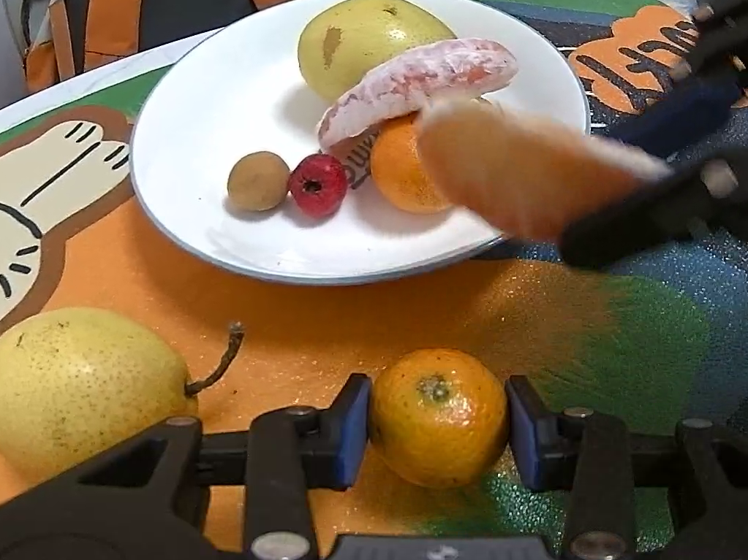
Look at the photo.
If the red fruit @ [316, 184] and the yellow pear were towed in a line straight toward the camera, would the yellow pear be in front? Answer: yes
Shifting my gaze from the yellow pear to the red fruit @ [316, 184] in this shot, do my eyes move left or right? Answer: right
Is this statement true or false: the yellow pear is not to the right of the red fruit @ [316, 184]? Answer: true
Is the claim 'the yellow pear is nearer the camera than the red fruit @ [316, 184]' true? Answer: yes
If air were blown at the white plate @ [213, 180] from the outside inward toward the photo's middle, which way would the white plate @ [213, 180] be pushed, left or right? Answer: right
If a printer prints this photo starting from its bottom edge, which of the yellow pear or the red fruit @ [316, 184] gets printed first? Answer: the yellow pear
